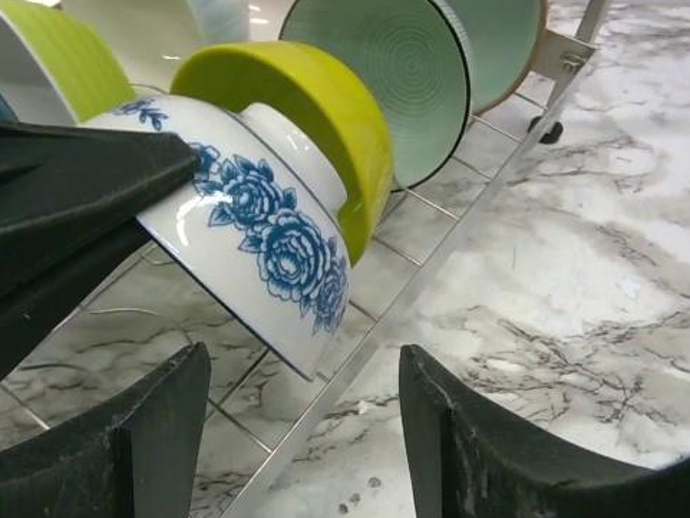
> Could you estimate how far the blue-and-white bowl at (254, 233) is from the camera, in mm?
~148 millimetres
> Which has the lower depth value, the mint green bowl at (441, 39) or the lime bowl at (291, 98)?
the lime bowl
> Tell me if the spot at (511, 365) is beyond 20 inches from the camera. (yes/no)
no
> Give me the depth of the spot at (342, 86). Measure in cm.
~21.7 centimetres
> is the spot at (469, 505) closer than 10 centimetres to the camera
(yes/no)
yes
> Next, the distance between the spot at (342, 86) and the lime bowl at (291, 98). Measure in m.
~0.020 metres
